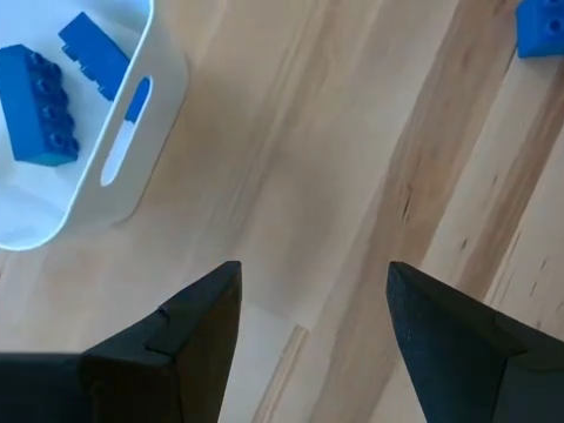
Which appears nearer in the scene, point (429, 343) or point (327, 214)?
point (429, 343)

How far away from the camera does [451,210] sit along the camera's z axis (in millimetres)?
233

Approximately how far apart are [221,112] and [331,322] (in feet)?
0.492

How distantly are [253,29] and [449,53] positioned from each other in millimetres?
123

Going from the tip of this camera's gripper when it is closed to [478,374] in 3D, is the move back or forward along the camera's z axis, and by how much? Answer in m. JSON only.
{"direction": "back", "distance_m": 0.044}

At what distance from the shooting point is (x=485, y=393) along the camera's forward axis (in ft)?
0.207

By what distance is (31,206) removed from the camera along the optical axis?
0.239 meters

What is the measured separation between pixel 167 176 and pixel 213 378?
0.185m

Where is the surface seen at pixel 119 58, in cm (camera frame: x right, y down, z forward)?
(-9.1, -8.6, 21.4)

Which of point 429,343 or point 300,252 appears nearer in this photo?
point 429,343

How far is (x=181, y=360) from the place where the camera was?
62 millimetres

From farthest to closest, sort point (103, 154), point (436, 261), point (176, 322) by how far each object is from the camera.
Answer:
point (436, 261) > point (103, 154) > point (176, 322)

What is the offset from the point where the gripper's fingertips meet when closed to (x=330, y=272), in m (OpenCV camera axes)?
(0.019, 0.018, 0.128)

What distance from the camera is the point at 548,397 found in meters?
0.050

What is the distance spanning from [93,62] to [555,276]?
0.983ft

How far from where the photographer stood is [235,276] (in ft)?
0.321

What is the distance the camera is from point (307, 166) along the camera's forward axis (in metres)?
0.239

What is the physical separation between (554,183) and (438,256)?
0.082m

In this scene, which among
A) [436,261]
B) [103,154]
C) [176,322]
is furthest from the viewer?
[436,261]

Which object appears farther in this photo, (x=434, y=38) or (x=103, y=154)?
(x=434, y=38)

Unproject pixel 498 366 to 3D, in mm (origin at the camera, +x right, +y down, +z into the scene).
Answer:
(35, 25, 60)

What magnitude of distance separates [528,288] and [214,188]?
0.204 m

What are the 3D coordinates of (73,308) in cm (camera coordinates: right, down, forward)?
(-13.7, 6.4, 24.9)

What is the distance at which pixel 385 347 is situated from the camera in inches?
9.26

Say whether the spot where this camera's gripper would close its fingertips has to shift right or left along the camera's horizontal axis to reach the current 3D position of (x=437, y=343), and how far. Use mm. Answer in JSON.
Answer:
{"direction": "right", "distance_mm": 21}

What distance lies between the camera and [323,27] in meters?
0.239

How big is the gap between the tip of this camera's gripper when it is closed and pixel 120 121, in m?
0.123
